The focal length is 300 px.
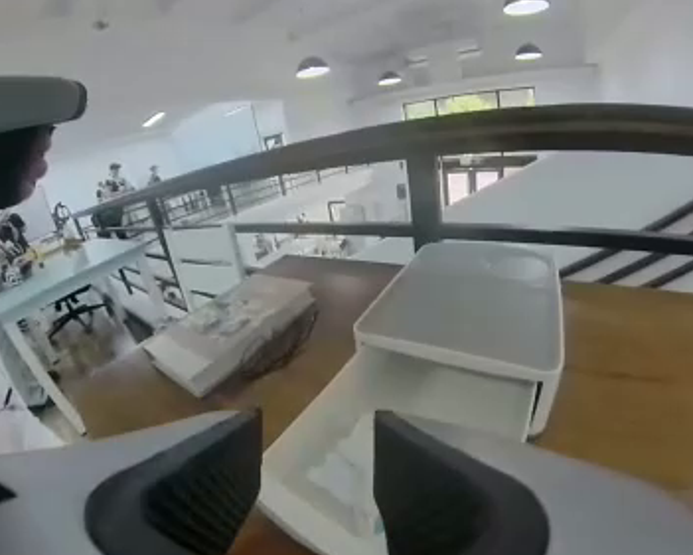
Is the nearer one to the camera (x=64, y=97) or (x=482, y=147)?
(x=64, y=97)

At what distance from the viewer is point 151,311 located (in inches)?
83.68

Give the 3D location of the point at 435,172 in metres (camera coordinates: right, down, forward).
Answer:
(0.192, -0.221, 0.606)

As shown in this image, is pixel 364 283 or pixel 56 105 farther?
pixel 364 283

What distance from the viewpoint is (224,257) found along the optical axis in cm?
88.6

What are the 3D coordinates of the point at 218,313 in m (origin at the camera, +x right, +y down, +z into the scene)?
(-0.235, 0.067, 0.515)

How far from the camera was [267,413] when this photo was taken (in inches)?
13.52

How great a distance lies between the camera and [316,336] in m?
0.483

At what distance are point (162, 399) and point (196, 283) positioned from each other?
0.726 m

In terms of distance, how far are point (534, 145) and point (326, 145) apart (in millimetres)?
445

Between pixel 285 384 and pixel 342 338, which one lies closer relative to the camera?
pixel 285 384

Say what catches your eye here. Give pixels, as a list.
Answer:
- drawer [308, 498]

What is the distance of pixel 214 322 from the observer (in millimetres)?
487

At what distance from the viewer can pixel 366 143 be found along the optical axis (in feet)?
2.034

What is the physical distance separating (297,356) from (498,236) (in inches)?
18.94

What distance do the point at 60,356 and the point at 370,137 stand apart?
2889 mm

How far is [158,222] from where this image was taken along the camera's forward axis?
4.696 ft

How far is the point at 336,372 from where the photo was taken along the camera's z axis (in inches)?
15.77
